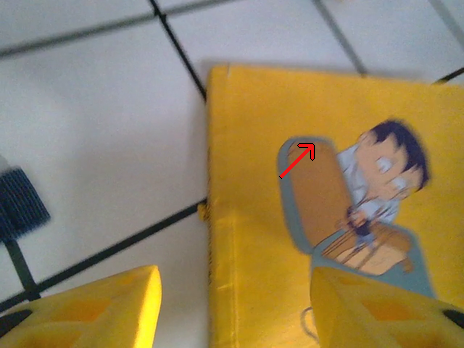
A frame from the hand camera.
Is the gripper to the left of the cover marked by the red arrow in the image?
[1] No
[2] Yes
2

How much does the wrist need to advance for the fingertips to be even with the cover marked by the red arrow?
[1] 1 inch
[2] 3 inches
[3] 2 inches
2

